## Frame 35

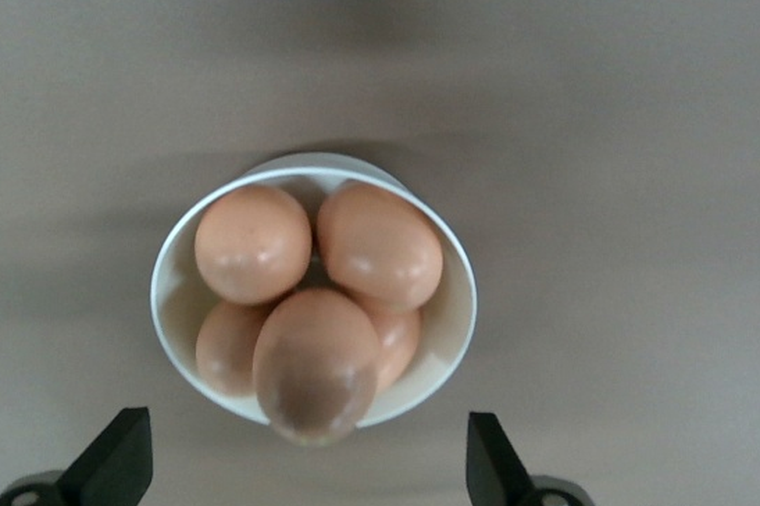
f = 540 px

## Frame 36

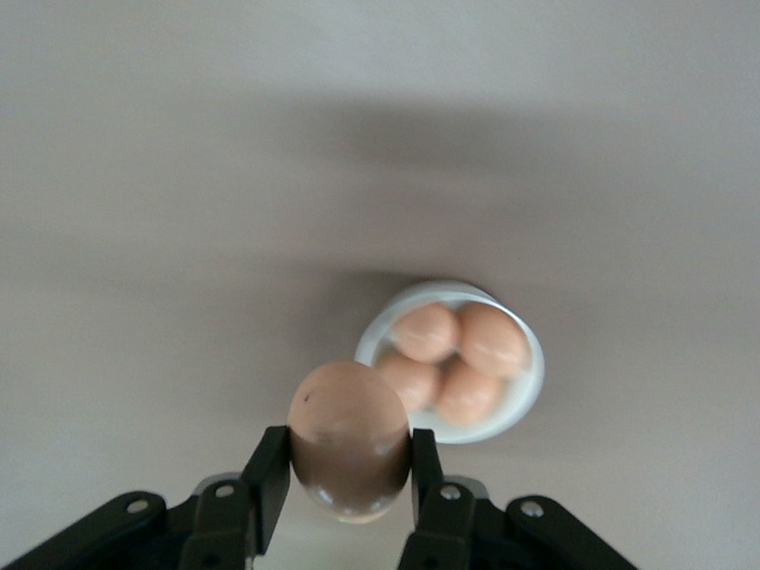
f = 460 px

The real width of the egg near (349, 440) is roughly 3.9 cm.
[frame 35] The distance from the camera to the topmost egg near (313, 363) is 18.0 cm.
